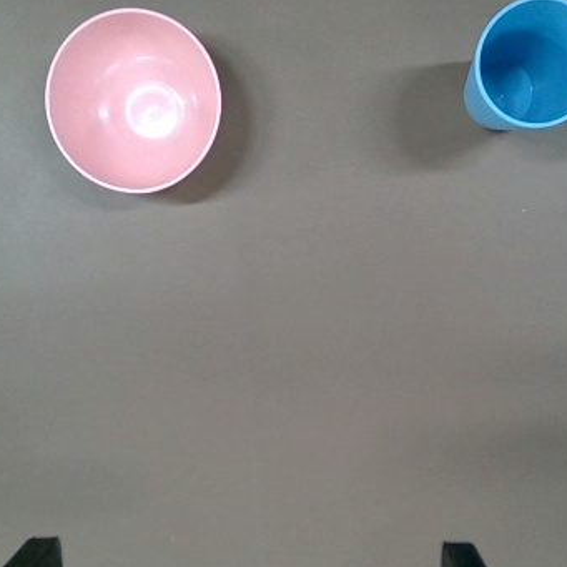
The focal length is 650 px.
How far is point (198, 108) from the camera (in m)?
0.524
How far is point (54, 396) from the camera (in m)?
0.581
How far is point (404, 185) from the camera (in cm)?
53.7
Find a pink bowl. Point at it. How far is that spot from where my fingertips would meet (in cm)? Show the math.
Where the fingertips would meet: pixel (257, 556), depth ~ 16.4 cm
Pink bowl: pixel (132, 90), depth ~ 53.2 cm
Forward = object depth - fingertip depth = 53.2 - 16.4 = 36.8 cm
Right of the fingertips ~ -12.8 cm
Down from the fingertips ~ -25.2 cm
Straight-line distance = sqrt(forward**2 + right**2 + down**2) = sqrt(36.8**2 + (-12.8)**2 + (-25.2)**2) = 46.4 cm
